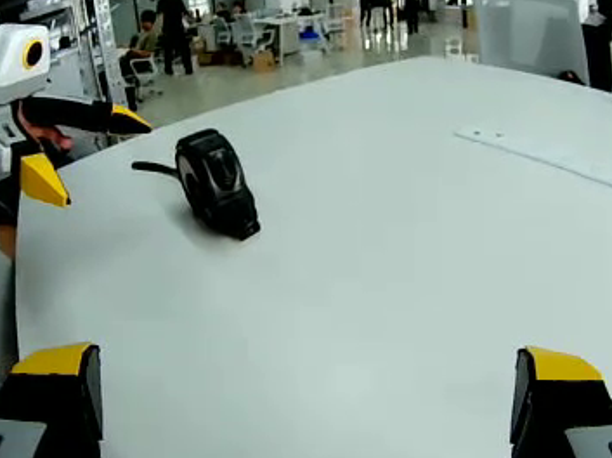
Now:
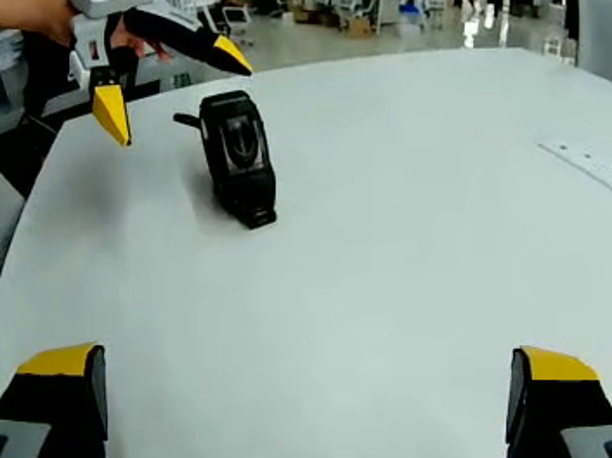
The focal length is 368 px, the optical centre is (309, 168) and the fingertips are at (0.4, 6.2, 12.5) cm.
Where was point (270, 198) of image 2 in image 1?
[253, 212]
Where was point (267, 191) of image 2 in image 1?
[249, 206]
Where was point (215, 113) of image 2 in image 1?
[195, 150]
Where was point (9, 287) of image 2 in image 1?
[23, 335]
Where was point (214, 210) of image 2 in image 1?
[201, 232]
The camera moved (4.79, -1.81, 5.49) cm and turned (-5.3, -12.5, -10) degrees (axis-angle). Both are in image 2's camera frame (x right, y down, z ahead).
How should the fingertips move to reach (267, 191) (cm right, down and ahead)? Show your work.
In image 1: (249, 206)
Lens distortion: small
With the camera's turn undone = (249, 206) rotated by (5.3, 12.5, 10) degrees = (327, 168)
Shift in x = 327 - 267 = 60 px
Pixels from centre = 327 - 309 = 18 px
Depth = (focal length × move right - pixels from centre × move ahead) / shift = (368 × 4.79 - 18 × 5.49) / 60 = (1762.72 - 98.82) / 60 = 1663.9 / 60 = 27.7 cm
Right of the camera = (x - centre x) × depth / focal length = (267 - 309) × 27.7 / 368 = -3.2 cm
Down from the camera = (y - centre y) × depth / focal length = (191 - 168) × 27.7 / 368 = 1.7 cm
From the fingertips = (right, down, depth) - fingertips = (-3.2, 1.7, 27.7) - (0.4, 6.2, 12.5) = (-3.6, -4.5, 15.2) cm
Between the fingers? no
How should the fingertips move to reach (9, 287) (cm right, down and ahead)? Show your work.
In image 1: (23, 335)
Lens distortion: too large to triangulate
Depth ≈ 21.5 cm
Right of the camera ≈ -24.6 cm
Down from the camera ≈ 9.7 cm
From the fingertips = (right, down, depth) - fingertips = (-24.6, 9.7, 21.5) - (0.4, 6.2, 12.5) = (-25.0, 3.5, 9.0) cm
Between the fingers? no
